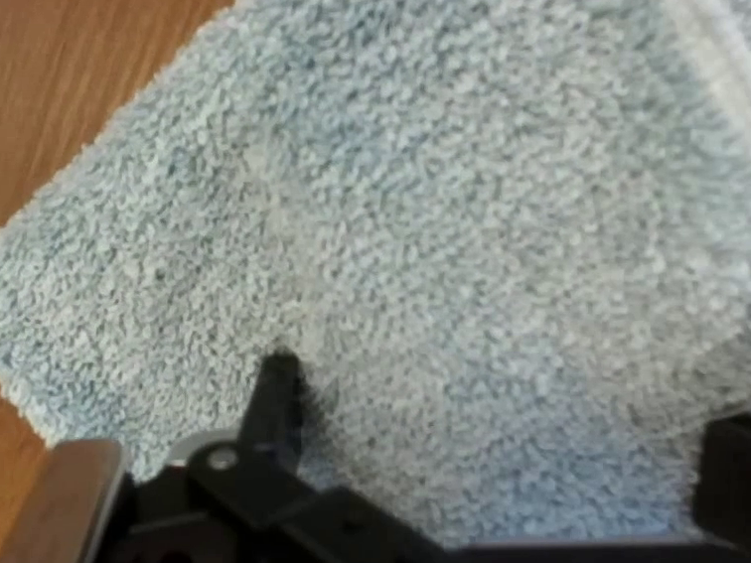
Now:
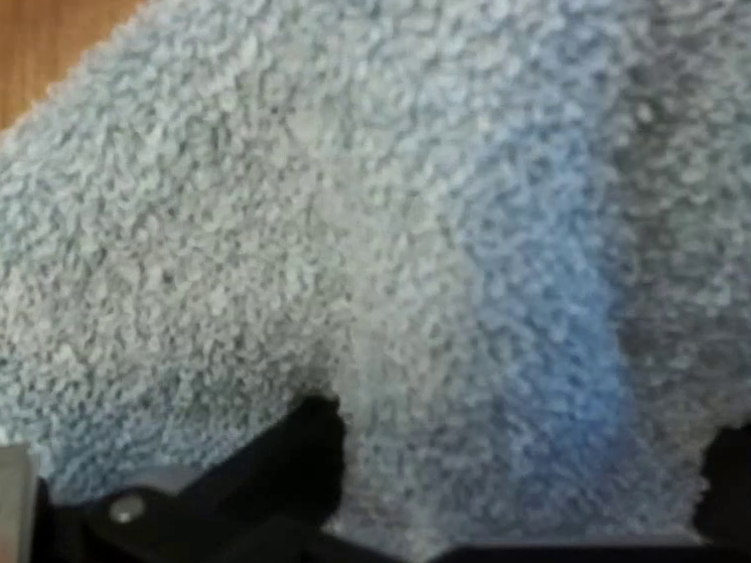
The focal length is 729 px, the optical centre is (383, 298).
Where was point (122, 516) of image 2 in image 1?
on the gripper
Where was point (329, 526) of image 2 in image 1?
on the gripper
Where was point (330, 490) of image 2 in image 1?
on the gripper
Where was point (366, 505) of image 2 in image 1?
on the gripper
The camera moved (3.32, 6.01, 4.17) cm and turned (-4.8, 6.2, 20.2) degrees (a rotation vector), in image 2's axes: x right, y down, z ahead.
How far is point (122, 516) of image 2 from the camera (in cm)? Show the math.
Same point in image 1: it moves with the camera, so can't triangulate
Depth by eye ≈ 9.8 cm
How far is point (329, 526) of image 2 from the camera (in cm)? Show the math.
Same point in image 1: it moves with the camera, so can't triangulate
Depth by eye ≈ 9.9 cm
